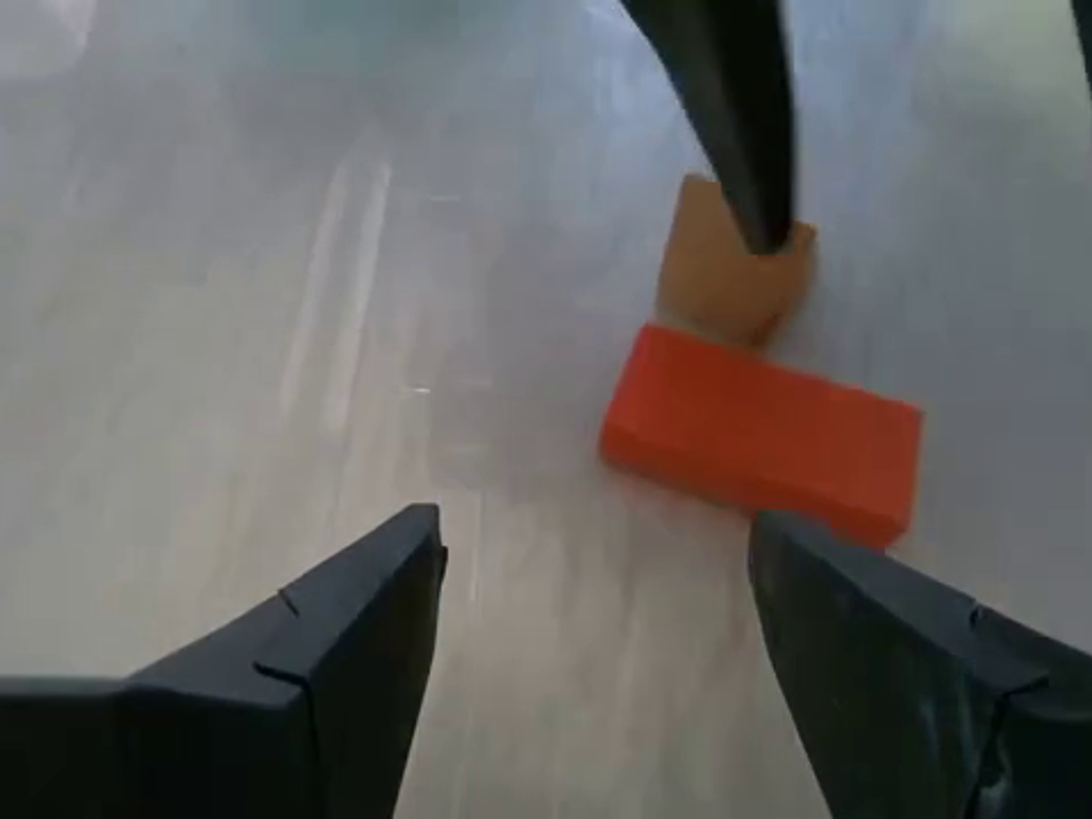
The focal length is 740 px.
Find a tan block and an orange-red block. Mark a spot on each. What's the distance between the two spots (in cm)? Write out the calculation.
Tan block: at (726, 296), depth ≈ 16.3 cm
Orange-red block: at (767, 440), depth ≈ 14.6 cm
Gap in the image plane ≈ 3.1 cm
Depth gap = 16.3 − 14.6 = 1.7 cm
Distance = √(gap in the image plane² + depth gap²) = √(3.1² + 1.7²) = 3.5 cm
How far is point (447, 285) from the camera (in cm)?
18.5
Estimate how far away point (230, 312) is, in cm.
18.0
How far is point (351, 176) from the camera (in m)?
0.21
